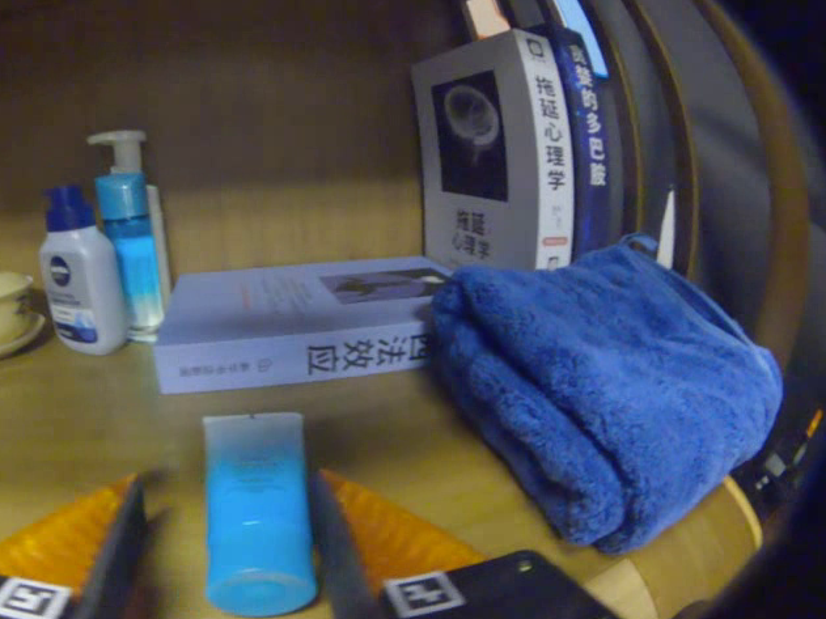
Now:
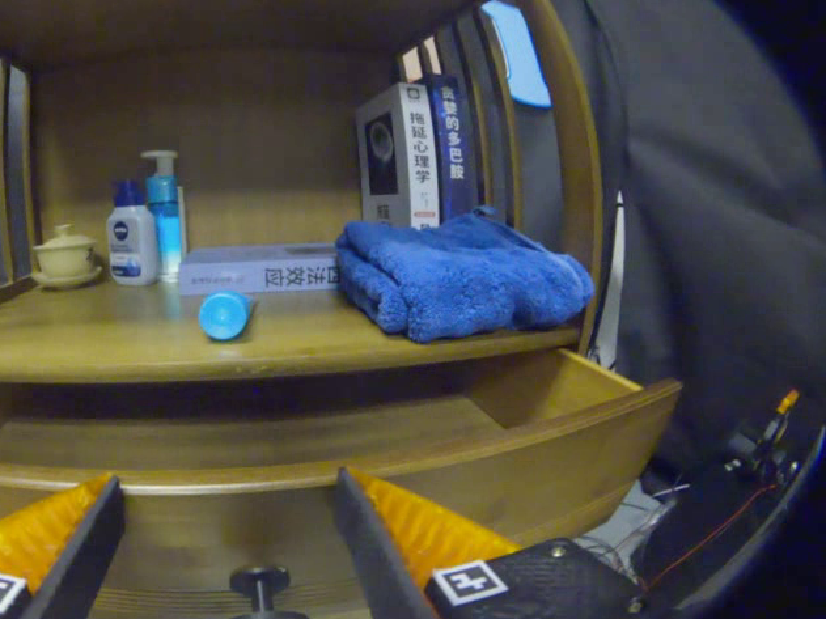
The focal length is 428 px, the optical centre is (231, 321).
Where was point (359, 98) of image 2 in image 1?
[420, 49]
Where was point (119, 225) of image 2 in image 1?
[57, 263]
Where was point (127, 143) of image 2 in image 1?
[70, 124]
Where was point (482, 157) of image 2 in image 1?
[631, 153]
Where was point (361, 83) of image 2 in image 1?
[416, 28]
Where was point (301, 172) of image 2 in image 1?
[337, 155]
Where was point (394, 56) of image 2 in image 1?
out of view
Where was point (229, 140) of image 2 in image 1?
[226, 109]
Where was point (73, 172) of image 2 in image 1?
out of view
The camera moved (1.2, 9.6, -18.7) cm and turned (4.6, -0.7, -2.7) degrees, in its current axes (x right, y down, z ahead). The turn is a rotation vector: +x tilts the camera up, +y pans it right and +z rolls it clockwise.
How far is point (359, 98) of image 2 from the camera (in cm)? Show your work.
Match in image 1: (420, 49)
Lens distortion: too large to triangulate
Depth by eye ~ 51.7 cm
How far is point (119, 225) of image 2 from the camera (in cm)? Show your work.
Match in image 1: (57, 263)
Lens distortion: too large to triangulate
Depth by eye ~ 47.0 cm
